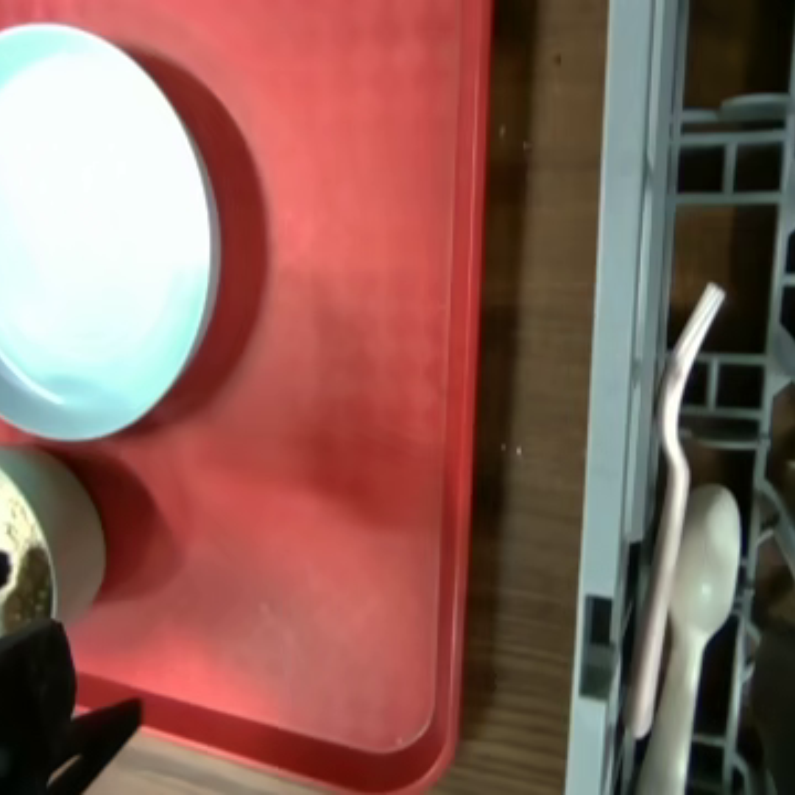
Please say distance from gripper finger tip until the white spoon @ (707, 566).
168 mm
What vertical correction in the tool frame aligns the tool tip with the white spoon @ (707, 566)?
down 76 mm
